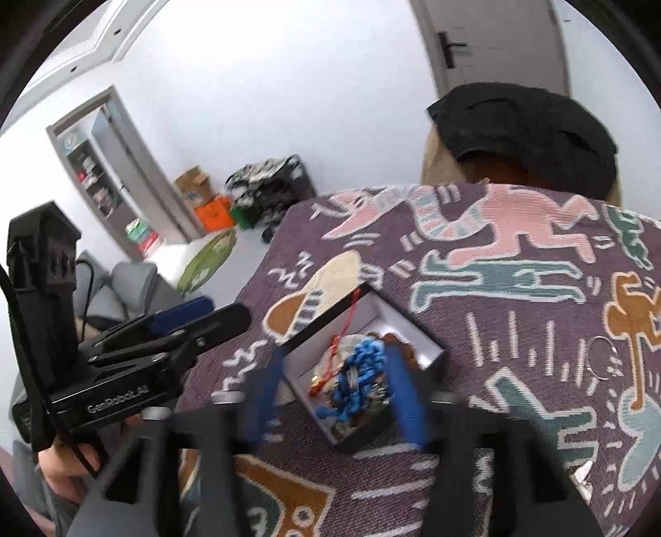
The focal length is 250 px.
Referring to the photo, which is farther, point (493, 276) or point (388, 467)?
point (493, 276)

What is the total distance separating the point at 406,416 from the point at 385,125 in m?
1.647

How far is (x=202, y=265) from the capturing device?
2048mm

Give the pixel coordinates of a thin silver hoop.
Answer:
[601,359]

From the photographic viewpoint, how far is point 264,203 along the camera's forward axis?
185.0 centimetres

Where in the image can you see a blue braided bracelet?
(357, 372)

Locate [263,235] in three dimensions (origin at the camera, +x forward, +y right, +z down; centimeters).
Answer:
(187.6, -54.6, -37.7)

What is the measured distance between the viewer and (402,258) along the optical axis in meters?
0.323

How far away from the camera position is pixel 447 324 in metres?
0.242

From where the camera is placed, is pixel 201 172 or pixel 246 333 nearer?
pixel 246 333

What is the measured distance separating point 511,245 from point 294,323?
30.1cm

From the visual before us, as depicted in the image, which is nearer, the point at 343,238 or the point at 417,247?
the point at 417,247

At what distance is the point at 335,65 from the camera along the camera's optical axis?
108.6cm

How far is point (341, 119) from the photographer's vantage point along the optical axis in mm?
1372

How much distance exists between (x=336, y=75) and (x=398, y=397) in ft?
5.440

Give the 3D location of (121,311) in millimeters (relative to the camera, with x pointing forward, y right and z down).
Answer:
(1168, -1327, 170)

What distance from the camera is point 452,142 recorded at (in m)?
0.417

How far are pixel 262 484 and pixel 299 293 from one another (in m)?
0.242

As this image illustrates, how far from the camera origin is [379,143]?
1.441 metres
